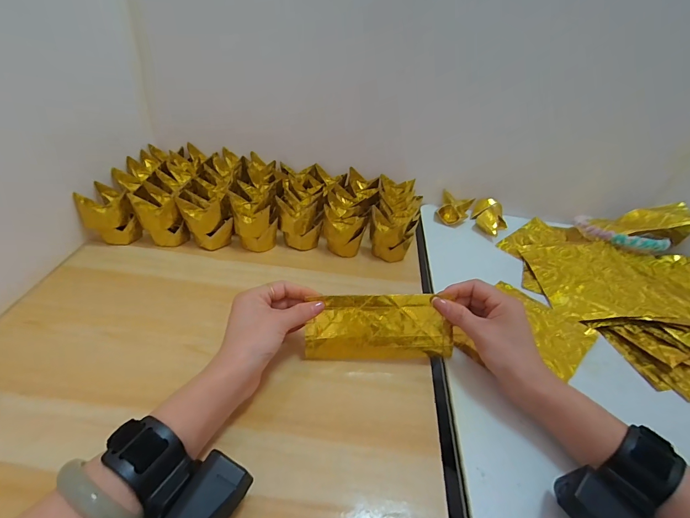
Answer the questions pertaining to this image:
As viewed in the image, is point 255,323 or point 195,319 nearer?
point 255,323

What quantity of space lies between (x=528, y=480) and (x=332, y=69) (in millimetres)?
838

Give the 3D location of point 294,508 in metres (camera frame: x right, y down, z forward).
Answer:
(-0.038, 0.186, 0.257)

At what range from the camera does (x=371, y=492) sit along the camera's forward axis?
0.267m

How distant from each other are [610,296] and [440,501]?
0.342 metres

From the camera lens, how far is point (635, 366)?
1.261 feet

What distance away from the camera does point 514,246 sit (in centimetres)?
55.1

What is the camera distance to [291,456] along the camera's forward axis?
11.27 inches

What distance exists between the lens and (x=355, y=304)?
0.349 metres

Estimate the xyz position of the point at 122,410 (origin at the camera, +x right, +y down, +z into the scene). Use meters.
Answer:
(-0.197, 0.134, 0.306)

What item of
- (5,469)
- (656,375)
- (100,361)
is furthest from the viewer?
(656,375)

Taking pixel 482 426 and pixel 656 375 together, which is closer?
pixel 482 426

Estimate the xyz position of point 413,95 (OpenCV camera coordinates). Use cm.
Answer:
(14.6, -34.7, 73.2)

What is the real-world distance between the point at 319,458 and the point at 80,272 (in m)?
0.368

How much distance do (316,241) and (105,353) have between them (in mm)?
278

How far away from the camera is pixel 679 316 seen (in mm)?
417

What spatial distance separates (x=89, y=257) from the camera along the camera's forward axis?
1.483 ft

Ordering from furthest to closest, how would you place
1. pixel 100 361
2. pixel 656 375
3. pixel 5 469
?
pixel 656 375 → pixel 100 361 → pixel 5 469

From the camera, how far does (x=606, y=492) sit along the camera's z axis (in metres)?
0.240

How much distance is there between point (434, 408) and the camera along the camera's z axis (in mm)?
326

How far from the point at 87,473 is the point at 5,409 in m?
0.157

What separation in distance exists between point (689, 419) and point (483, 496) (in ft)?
0.803
